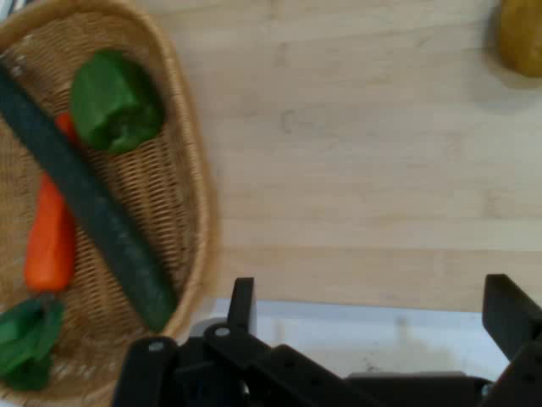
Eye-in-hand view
What is the longest measurement of the carrot at 49,266? Roughly is fine. -> Approximately 0.10m
